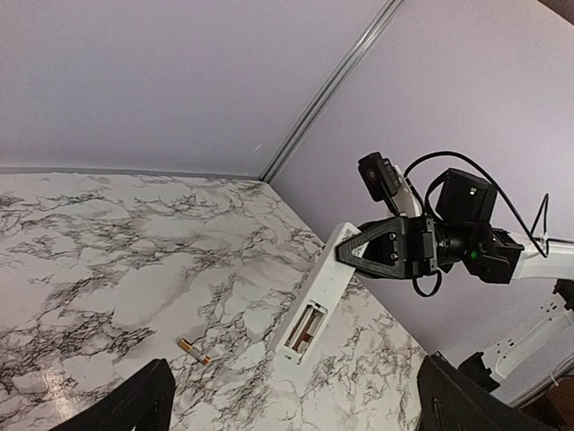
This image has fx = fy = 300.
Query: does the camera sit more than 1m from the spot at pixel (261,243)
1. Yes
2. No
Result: 2
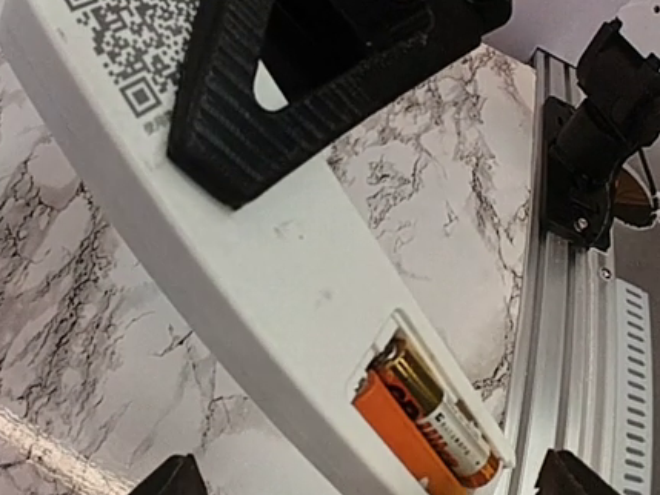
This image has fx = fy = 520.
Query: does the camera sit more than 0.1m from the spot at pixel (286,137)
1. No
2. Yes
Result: 1
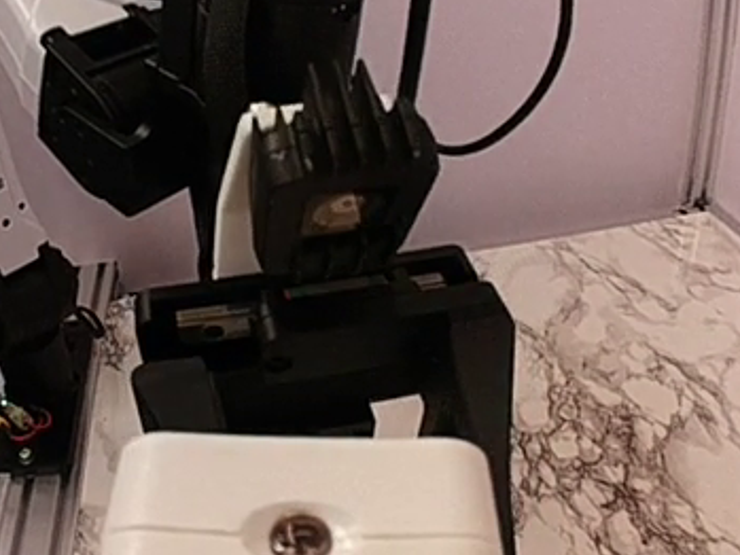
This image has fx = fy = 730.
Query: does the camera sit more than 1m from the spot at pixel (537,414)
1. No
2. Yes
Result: 1
